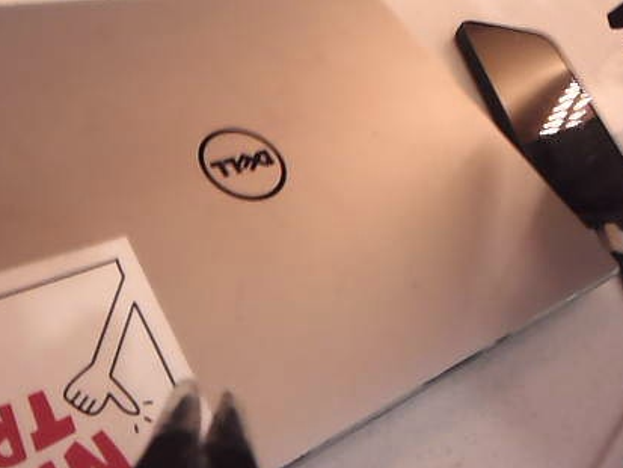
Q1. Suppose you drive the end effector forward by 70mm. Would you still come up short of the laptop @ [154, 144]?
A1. yes

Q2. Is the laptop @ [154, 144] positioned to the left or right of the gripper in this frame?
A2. left

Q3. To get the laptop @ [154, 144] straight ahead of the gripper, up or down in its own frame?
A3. down

